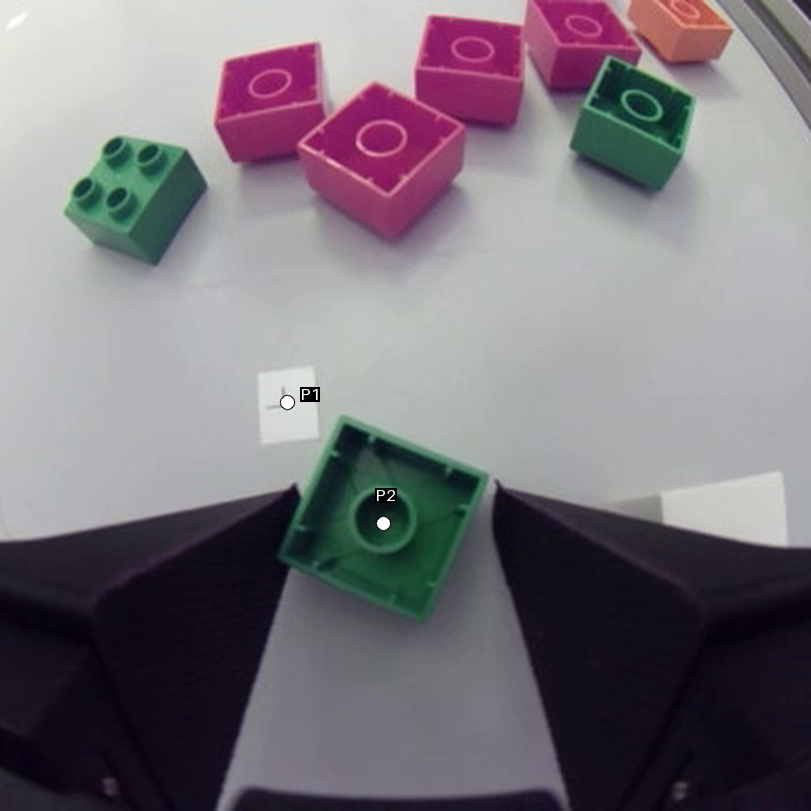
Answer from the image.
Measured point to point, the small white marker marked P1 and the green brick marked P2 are 44 mm apart.
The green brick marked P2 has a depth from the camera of 96 mm.
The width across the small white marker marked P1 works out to 15 mm.
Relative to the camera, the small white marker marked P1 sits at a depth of 125 mm.
